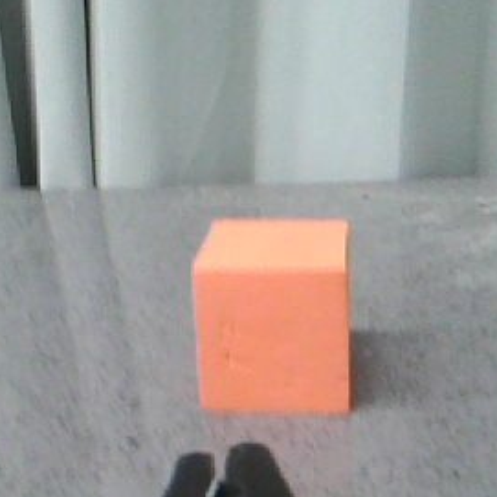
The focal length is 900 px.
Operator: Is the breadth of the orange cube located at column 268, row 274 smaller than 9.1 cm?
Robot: Yes.
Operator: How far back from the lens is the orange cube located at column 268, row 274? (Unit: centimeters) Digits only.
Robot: 34.3
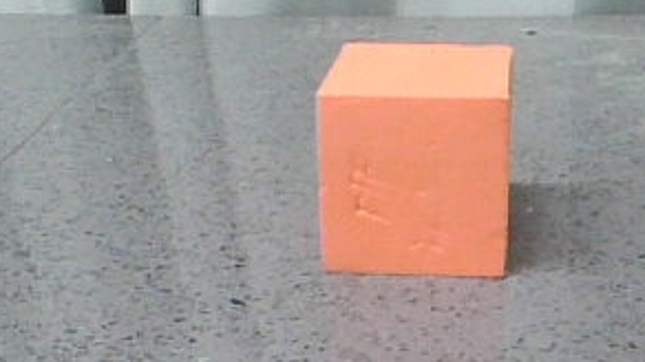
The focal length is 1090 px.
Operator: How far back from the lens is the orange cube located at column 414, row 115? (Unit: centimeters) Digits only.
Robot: 33.1
